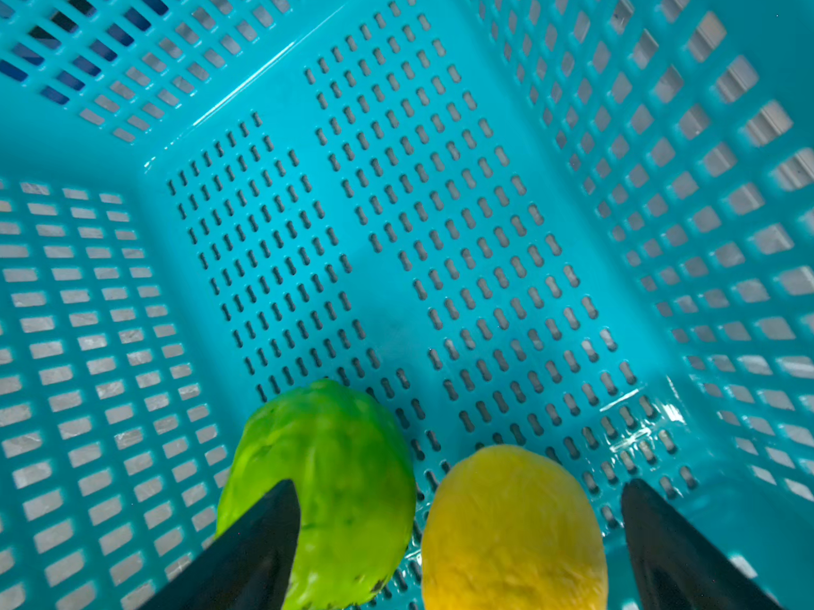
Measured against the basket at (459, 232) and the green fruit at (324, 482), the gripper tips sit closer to the green fruit.
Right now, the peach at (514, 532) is 20 mm from the gripper tips.
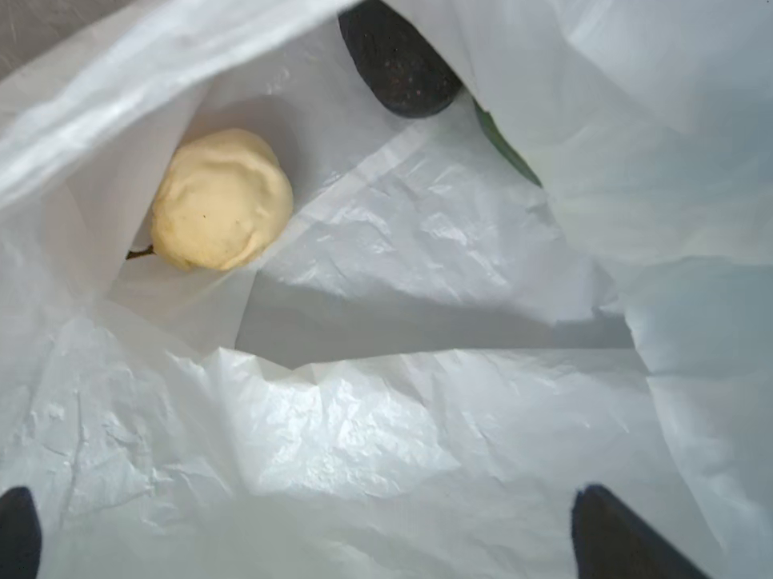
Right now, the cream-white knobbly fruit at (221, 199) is 210 mm from the gripper tips.
